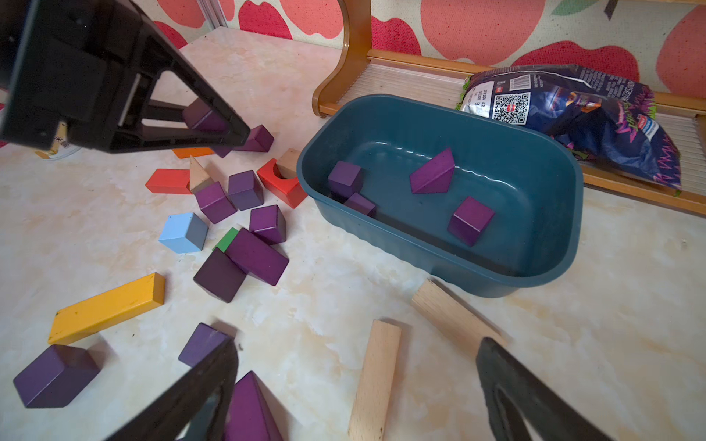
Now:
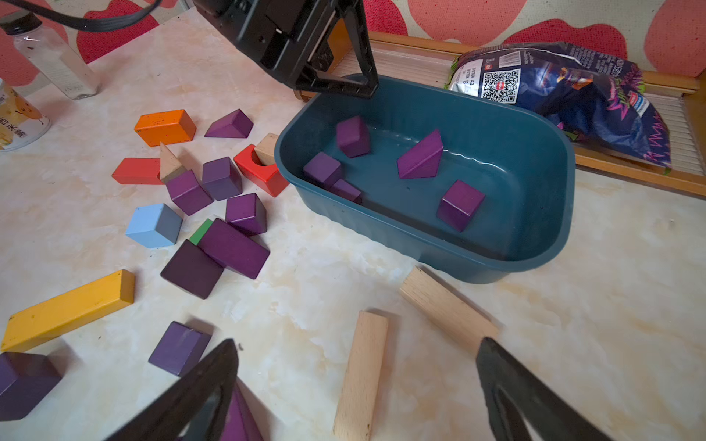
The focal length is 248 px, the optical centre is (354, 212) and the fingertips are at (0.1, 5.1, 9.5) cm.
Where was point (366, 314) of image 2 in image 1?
[379, 323]
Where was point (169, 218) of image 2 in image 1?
[197, 226]
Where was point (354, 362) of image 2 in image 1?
[368, 367]
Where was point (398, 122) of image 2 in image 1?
[412, 139]
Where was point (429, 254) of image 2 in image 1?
[440, 267]
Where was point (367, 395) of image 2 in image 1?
[380, 399]
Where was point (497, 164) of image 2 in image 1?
[507, 181]
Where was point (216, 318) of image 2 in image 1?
[238, 321]
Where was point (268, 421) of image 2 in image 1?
[286, 421]
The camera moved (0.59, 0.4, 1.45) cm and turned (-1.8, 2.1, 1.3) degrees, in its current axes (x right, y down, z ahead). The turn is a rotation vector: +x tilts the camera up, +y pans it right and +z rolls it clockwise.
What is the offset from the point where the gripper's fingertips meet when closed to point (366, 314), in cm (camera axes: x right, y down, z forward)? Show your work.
Match in image 1: (379, 323)
Lens distortion: small
Corrected for the turn = (379, 323) rotated by (1.8, -2.1, -1.3) degrees = (372, 313)
Parallax in x = 372 - 366 = 6 px, too small to triangulate
Estimated depth ≈ 19.7 cm
Right of the camera ≈ 1.0 cm
Down from the camera ≈ 7.6 cm
Offset = (right, down, depth) - fingertips = (1.0, 7.6, 19.7) - (0.1, 5.1, 9.5) = (0.9, 2.5, 10.2) cm
Between the fingers? no
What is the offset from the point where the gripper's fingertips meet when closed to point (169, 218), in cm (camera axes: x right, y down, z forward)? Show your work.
Match in image 1: (197, 226)
Lens distortion: small
Corrected for the turn = (197, 226) rotated by (1.8, -2.1, -1.3) degrees = (184, 222)
Parallax in x = 184 - 169 = 15 px
Pixels from centre = 184 - 354 = -170 px
Depth = (focal length × move right - pixels from centre × move ahead) / parallax = (248 × 0.59 - (-170) × 1.45) / 15 = (146.32 - (-246.5)) / 15 = 392.82 / 15 = 26.2 cm
Right of the camera = (x - centre x) × depth / focal length = (169 - 354) × 26.2 / 248 = -19.5 cm
Down from the camera = (y - centre y) × depth / focal length = (218 - 212) × 26.2 / 248 = 0.6 cm
Offset = (right, down, depth) - fingertips = (-19.5, 0.6, 26.2) - (0.1, 5.1, 9.5) = (-19.6, -4.5, 16.7) cm
Between the fingers? no
